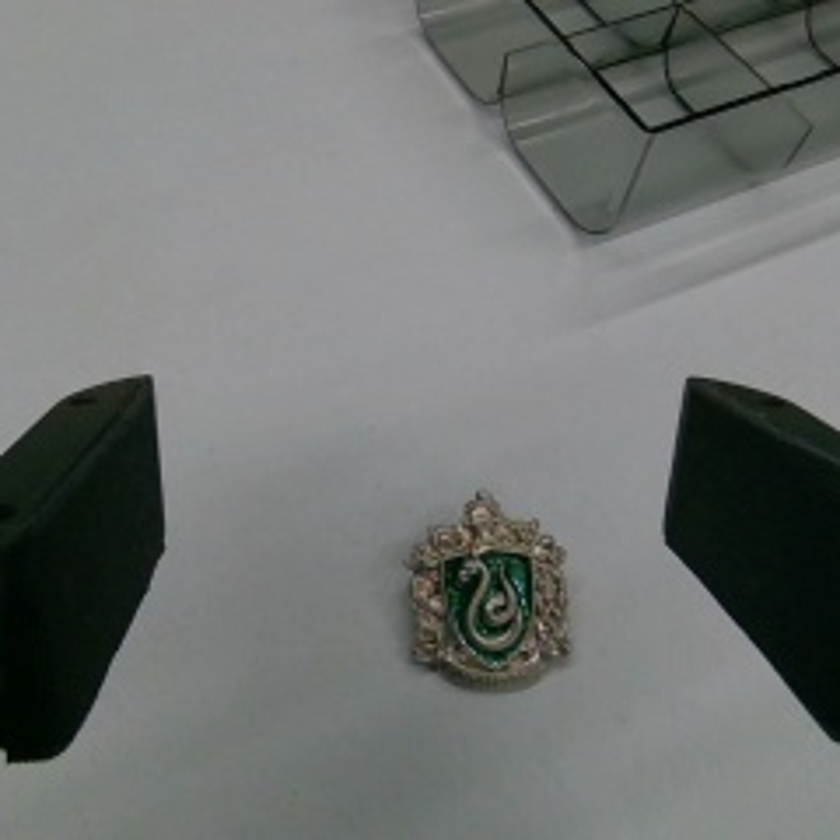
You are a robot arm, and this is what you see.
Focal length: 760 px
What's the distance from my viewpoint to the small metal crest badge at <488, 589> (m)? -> 0.159 meters
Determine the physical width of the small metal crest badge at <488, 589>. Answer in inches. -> 1.3 inches
